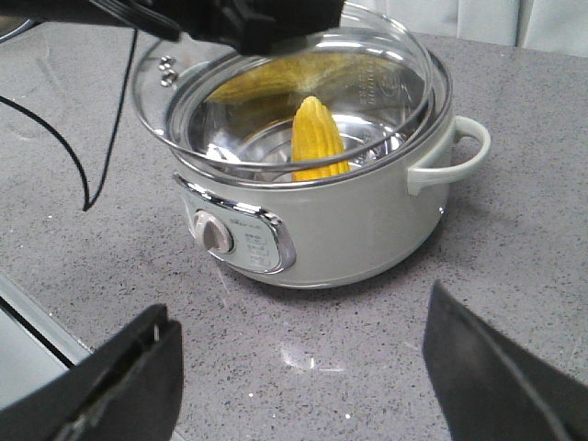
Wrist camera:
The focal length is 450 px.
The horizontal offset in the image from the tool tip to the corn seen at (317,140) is 18 mm to the right.
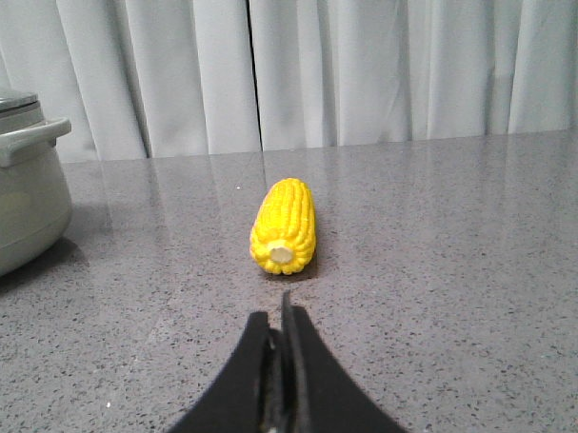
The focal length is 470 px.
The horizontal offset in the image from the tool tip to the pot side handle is 206 mm to the left.
